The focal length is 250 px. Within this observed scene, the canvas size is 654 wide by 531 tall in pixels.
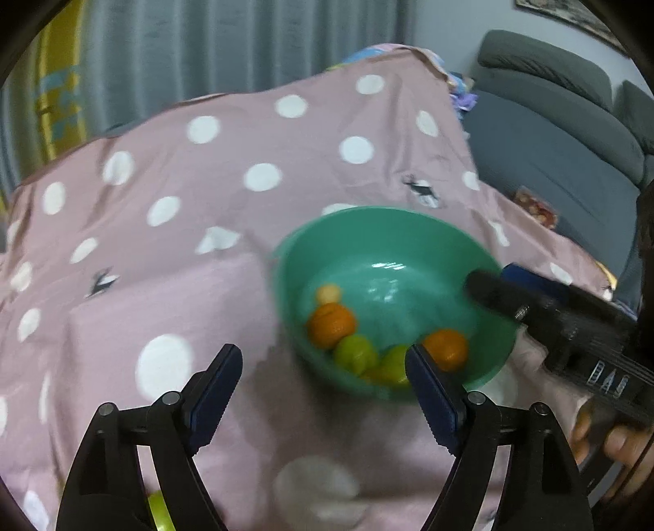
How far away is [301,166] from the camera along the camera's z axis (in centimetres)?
45.8

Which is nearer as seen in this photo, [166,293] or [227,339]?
[227,339]

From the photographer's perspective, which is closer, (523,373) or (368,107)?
(523,373)

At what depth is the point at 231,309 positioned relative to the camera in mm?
233

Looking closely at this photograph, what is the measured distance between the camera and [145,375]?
189 millimetres

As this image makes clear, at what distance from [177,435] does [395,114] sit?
599 mm

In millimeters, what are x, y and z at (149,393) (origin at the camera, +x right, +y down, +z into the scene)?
(-166, 109, 177)

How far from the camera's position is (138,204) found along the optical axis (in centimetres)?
37.9

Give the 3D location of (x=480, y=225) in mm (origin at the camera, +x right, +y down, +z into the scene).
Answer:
(309, -107, 423)

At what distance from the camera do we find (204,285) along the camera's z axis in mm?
249

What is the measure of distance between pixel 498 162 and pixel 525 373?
0.538 metres

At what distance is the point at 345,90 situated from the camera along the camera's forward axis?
468 mm

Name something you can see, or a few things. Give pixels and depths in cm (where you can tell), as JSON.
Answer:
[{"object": "snack packet", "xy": [536, 206], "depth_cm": 40.3}, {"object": "green bowl", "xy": [458, 253], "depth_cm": 24.3}, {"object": "grey sofa", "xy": [552, 135]}, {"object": "green fruit", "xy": [160, 513]}, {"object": "pink cloth", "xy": [164, 278], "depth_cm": 24.5}]

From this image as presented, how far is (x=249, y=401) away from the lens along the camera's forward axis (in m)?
0.176

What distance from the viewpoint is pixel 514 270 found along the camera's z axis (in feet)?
0.458

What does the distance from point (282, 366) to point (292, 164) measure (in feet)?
1.324

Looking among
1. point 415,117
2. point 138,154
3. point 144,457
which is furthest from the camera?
point 415,117

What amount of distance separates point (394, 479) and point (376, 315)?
0.161 m
